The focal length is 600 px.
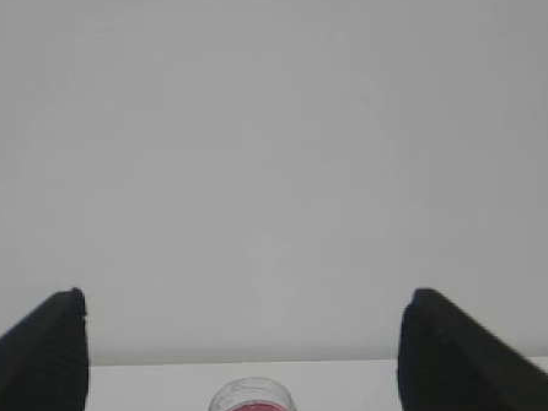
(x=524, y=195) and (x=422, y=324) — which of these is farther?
(x=524, y=195)

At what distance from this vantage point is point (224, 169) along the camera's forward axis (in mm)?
494

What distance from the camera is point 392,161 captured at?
49.1 centimetres

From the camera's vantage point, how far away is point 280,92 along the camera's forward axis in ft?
1.52

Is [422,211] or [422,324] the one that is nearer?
[422,324]

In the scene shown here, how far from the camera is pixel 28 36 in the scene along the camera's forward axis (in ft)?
1.46

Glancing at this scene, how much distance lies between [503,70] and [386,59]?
8.7 centimetres

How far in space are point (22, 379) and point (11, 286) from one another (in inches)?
20.04

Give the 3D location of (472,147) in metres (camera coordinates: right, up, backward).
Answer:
(0.157, 0.046, -0.486)

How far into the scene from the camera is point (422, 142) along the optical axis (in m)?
0.48

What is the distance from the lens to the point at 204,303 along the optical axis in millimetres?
554

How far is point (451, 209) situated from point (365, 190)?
0.241ft

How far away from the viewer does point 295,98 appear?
467mm

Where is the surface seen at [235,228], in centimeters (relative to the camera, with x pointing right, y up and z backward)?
(-3.3, -2.0, -51.9)

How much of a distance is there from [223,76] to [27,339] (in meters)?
0.39

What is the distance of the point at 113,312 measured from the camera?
0.56 m

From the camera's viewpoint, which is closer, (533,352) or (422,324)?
(422,324)

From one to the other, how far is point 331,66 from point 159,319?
28.1cm

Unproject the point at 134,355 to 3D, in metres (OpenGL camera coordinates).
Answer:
(-0.135, -0.144, -0.581)

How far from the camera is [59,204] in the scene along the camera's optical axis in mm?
509

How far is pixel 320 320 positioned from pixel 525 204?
203 mm
